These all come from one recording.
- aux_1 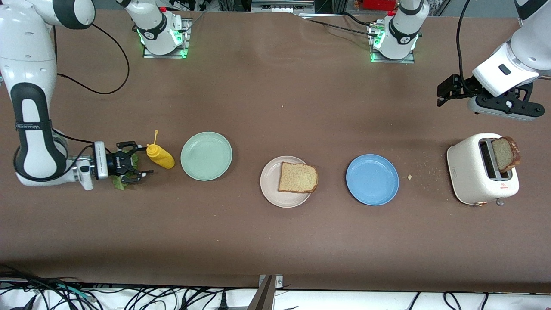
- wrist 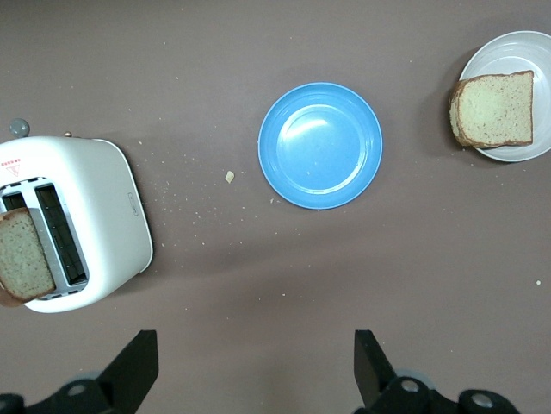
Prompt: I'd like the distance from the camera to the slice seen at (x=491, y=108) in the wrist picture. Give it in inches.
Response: about 20.1 inches

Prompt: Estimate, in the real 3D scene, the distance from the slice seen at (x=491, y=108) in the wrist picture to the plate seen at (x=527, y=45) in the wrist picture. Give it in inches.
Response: about 4.8 inches

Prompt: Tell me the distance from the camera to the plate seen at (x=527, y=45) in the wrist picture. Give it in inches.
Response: about 20.7 inches

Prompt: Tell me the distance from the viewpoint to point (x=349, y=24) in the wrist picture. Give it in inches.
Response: about 20.7 inches

